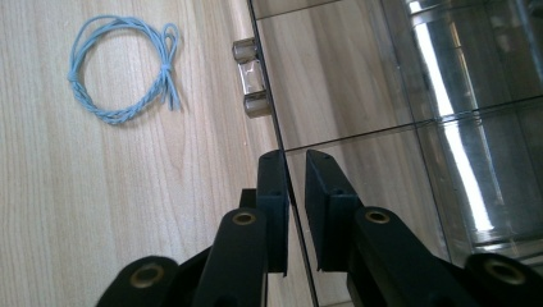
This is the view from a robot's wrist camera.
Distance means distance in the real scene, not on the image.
the point at (69, 78) distance from the point at (199, 32): 74 mm
dist the point at (33, 87) to the point at (31, 163): 41 mm
which nearer the point at (318, 236) vs the point at (33, 87): the point at (318, 236)
depth at the point at (199, 32): 163 mm
the point at (31, 163) z distance from camera: 146 mm
